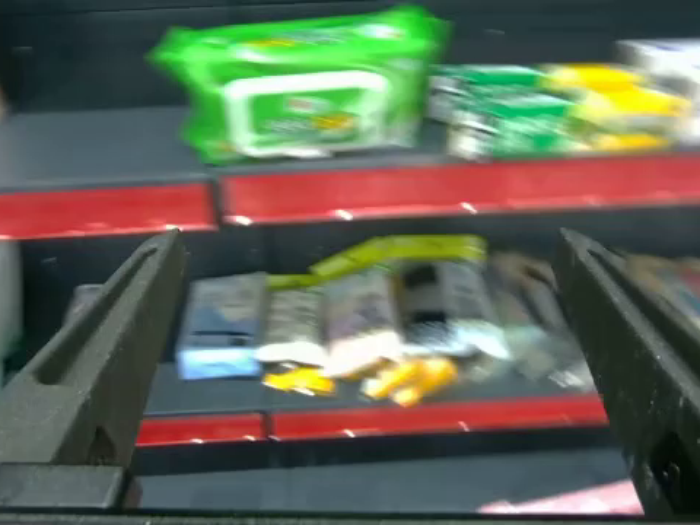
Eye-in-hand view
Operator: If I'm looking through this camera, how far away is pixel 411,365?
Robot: Depth: 0.686 metres.
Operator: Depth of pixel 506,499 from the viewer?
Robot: Pixel 506,499 sits about 0.975 metres away.
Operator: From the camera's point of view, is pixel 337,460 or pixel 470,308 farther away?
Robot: That's pixel 337,460.
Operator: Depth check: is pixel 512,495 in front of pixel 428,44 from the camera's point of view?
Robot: No.
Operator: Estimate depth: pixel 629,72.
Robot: That's 0.436 metres.
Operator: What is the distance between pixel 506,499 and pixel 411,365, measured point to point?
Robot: Just about 0.495 metres.
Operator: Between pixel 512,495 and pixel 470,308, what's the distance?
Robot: Around 0.508 metres.
